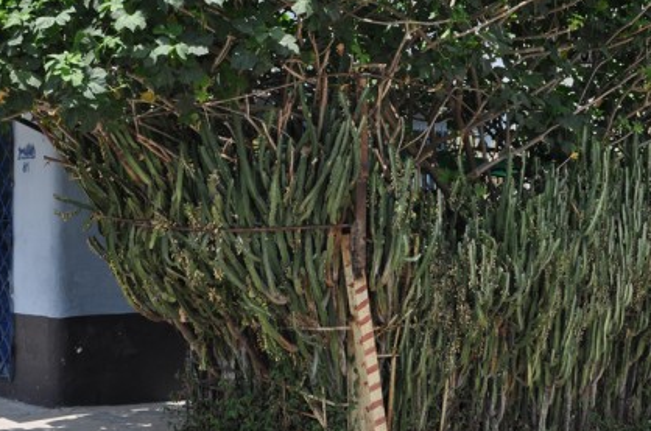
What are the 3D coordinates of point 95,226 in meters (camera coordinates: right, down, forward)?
(-1.97, 0.09, 10.16)

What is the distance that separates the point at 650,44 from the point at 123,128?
3.97 m

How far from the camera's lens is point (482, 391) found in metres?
7.70

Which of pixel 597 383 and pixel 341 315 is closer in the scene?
pixel 341 315

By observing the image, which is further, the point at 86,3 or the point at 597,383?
the point at 597,383

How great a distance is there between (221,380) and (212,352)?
0.22 meters

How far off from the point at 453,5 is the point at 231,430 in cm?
328

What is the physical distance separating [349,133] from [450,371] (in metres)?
1.66

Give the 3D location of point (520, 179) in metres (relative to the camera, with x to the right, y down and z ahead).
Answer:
(1.29, -0.24, 7.77)

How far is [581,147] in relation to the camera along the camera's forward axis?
8.00 metres

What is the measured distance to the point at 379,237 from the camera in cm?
710

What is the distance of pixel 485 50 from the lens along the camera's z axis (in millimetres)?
7503

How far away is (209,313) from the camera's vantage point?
7.79 m

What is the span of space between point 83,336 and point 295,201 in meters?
3.78

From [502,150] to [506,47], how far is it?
2.73 ft

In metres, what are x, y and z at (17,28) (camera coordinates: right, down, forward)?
(-1.79, -1.09, 6.82)

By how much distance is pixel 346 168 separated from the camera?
695cm

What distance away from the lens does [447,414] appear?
24.8 feet

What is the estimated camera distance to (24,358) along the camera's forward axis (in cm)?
1047

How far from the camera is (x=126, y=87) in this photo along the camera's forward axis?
22.3ft
